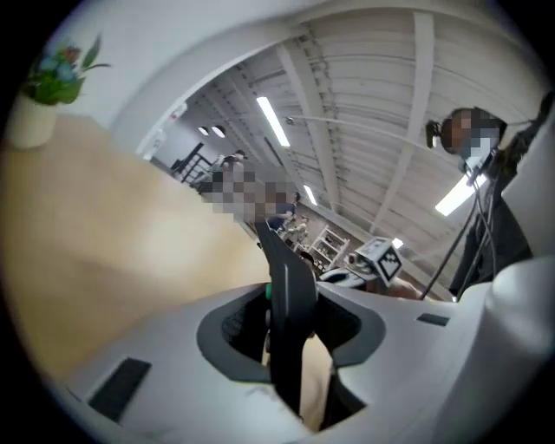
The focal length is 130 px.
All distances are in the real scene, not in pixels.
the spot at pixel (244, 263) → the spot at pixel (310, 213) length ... 15.7 feet.
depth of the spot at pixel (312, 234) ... 15.5 feet.
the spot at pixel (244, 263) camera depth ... 1.5 feet.
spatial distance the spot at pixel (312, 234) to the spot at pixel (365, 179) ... 8.7 feet.
